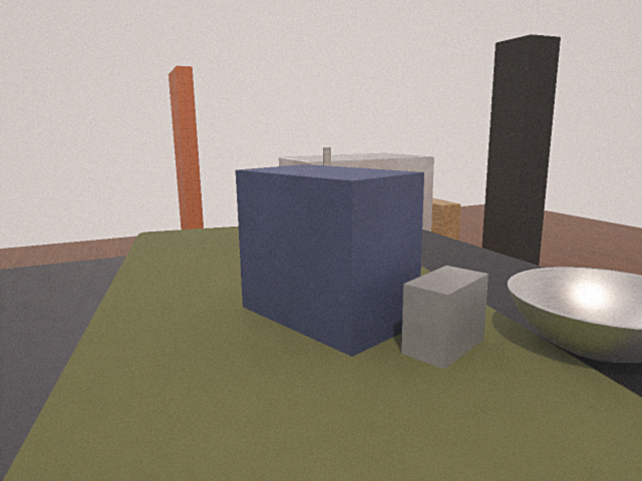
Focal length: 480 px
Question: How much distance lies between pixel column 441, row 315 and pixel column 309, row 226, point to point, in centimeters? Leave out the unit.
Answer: 9.5

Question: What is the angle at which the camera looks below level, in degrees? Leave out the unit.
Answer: 13

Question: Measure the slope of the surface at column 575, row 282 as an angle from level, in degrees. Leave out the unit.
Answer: 62

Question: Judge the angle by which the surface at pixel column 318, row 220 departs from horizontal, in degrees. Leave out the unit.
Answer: 90

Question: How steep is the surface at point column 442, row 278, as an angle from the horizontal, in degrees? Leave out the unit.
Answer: 0

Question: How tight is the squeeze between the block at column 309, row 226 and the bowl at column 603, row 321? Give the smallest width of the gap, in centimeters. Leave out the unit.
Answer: 5.6

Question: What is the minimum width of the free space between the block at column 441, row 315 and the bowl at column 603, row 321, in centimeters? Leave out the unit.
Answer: 1.4

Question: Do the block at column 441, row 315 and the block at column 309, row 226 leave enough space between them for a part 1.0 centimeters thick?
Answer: Yes

